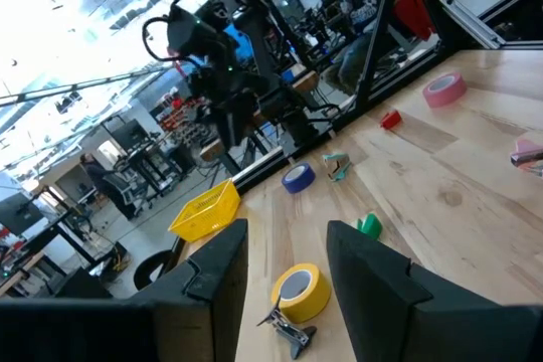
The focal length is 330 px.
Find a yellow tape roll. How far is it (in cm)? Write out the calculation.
Pixel: (302, 286)
Endpoints: (282, 312), (320, 274)
Size in pixels = √((320 - 282)² + (312 - 274)²) = 54 px
Real size ≈ 5.6 cm
Distance from the camera = focal length · real size / size in pixels = 330 · 5.6 / 54 = 34.2 cm
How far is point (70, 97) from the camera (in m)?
4.106
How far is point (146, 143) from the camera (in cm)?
440.5
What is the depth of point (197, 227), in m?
0.698
